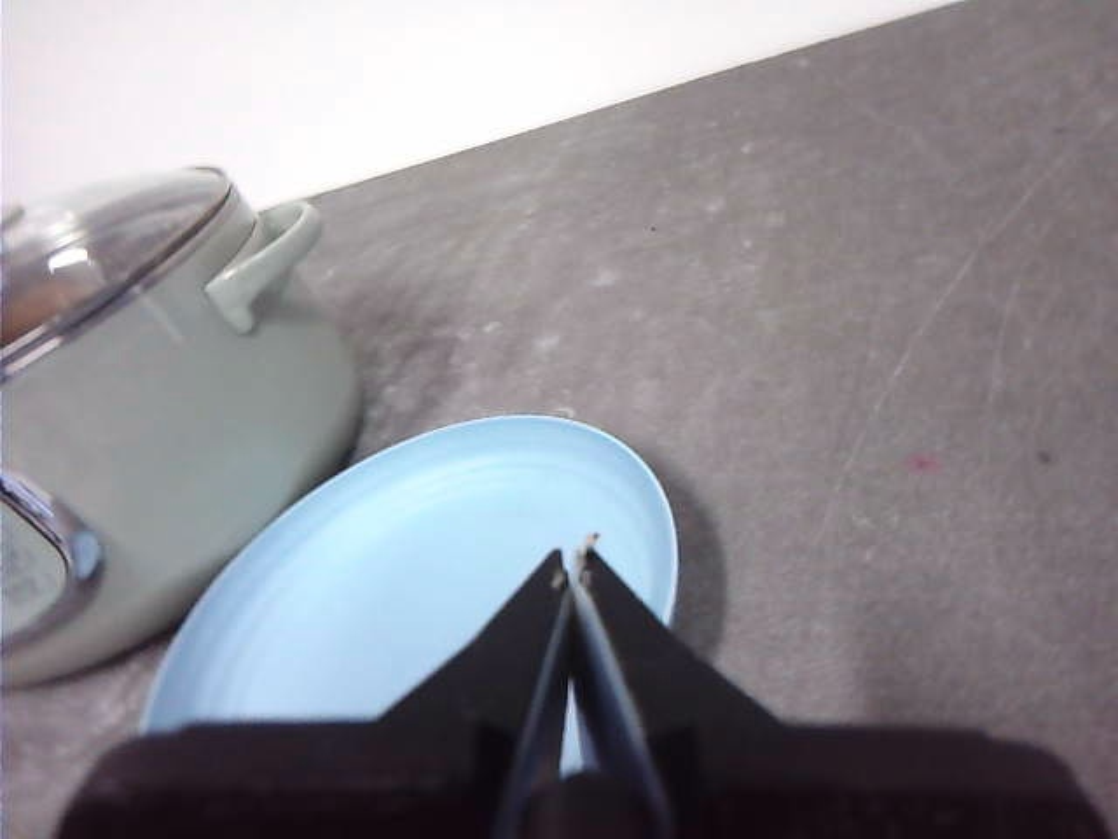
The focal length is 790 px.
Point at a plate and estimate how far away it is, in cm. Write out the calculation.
Position in the image: (386, 568)
Endpoints: (168, 651), (661, 490)
Apparent size = √((661 - 168)² + (651 - 490)²) = 519 px
Actual size ≈ 19.7 cm
Distance = focal length · actual size / apparent size = 790 · 19.7 / 519 = 30.0 cm
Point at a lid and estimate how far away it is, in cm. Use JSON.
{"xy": [75, 249], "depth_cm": 42.1}
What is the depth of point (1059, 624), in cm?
21.6
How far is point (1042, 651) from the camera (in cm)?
21.2
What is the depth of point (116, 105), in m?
0.852
